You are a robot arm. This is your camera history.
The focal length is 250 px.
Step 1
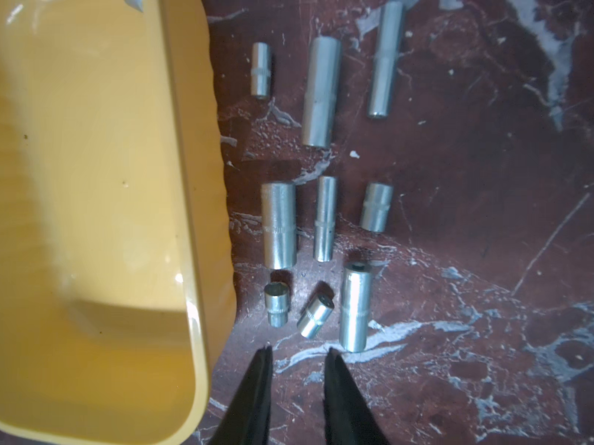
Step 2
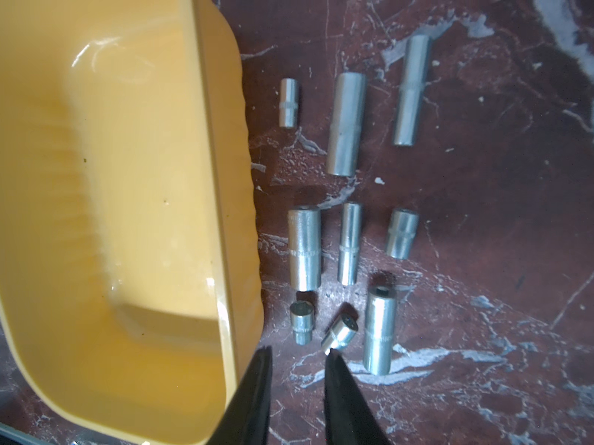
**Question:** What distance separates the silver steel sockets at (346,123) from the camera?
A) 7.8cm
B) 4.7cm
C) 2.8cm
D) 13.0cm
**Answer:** D)

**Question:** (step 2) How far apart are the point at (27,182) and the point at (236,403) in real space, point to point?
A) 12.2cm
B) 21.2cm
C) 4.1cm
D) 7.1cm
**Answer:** B)

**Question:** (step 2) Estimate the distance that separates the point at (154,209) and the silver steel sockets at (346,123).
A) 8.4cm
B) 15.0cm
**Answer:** B)

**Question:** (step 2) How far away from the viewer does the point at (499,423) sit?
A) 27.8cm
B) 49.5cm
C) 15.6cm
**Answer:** C)

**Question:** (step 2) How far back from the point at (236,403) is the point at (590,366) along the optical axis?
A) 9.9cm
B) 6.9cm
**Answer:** B)

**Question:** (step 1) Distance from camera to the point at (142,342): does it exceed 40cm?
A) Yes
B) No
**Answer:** B)

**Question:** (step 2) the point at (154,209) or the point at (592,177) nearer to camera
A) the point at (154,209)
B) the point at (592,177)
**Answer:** B)

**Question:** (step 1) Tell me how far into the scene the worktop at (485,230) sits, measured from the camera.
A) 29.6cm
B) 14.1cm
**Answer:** B)

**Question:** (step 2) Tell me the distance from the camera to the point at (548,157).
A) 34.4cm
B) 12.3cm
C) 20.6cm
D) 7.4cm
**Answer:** B)

